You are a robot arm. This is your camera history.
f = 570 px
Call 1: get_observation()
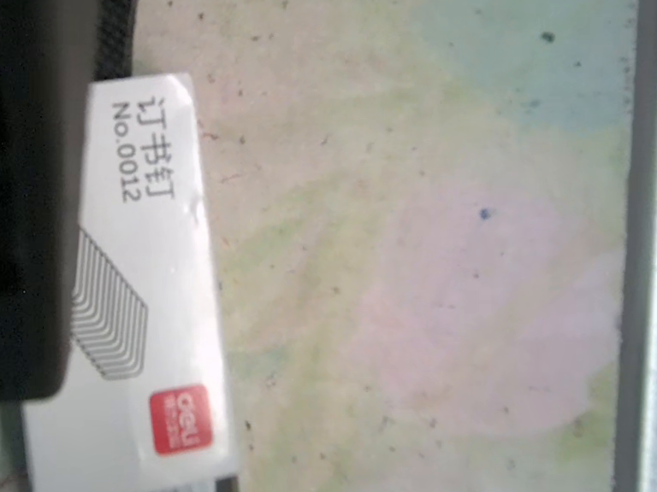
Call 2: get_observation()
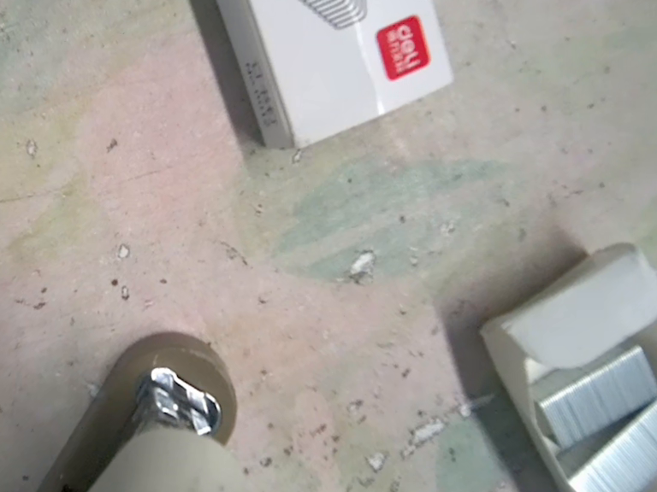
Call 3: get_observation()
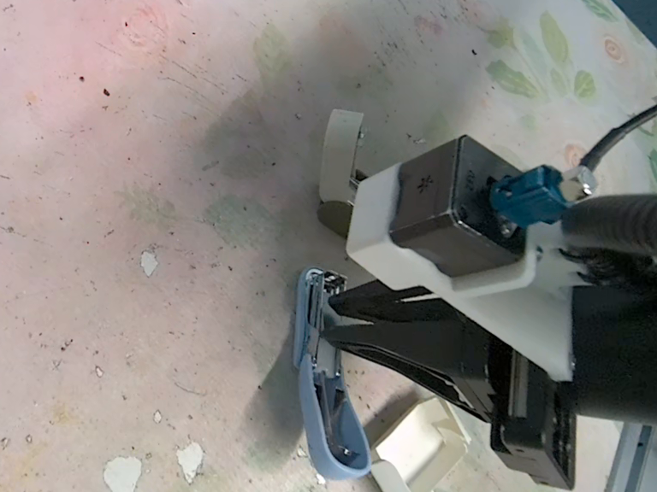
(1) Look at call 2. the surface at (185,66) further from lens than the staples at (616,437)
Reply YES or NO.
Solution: NO
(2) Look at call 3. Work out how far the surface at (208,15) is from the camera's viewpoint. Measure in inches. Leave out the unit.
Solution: 14.4
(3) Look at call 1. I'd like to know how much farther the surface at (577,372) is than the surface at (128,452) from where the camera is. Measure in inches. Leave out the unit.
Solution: 1.8
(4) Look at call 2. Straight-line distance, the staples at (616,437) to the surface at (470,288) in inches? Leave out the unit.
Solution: 1.7
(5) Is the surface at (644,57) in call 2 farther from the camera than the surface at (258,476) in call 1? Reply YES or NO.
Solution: YES
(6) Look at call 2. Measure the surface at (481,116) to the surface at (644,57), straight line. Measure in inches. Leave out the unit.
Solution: 1.4
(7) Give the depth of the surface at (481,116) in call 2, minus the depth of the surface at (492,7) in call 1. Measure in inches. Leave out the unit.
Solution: 0.9
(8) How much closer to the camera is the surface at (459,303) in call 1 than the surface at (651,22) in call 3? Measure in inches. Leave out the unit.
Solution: 24.3
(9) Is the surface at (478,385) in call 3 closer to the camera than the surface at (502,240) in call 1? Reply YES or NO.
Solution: NO
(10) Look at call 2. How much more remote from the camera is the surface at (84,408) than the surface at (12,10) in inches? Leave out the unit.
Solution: 0.8
